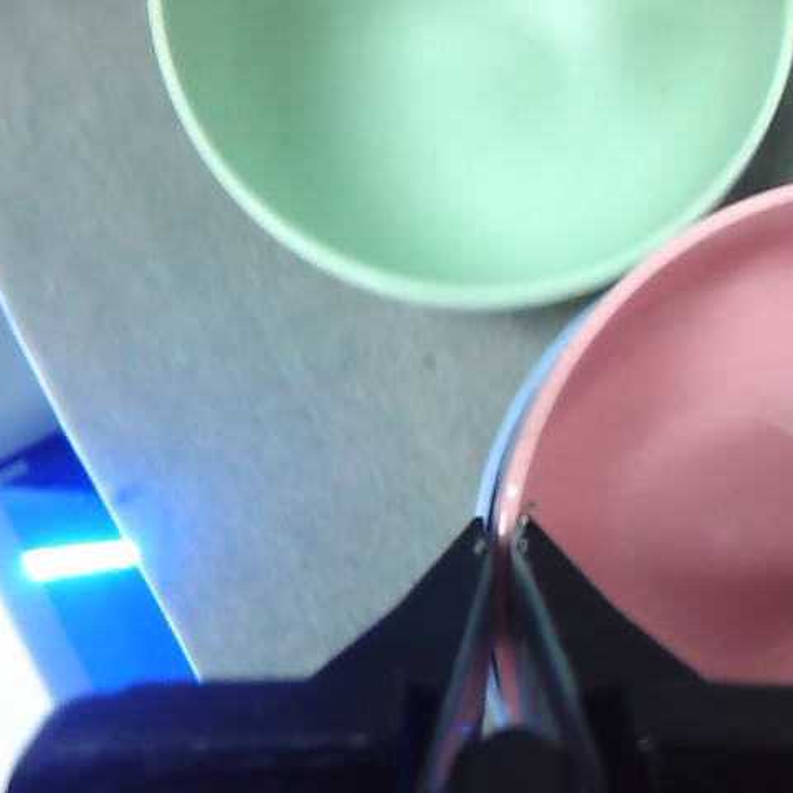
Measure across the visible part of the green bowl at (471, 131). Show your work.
True size ~ 12.2 cm
Edges: (200, 155), (750, 155)
Apparent size = 750 - 200 = 550 px
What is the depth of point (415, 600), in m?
0.097
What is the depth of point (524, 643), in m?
0.105
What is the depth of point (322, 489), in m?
0.236
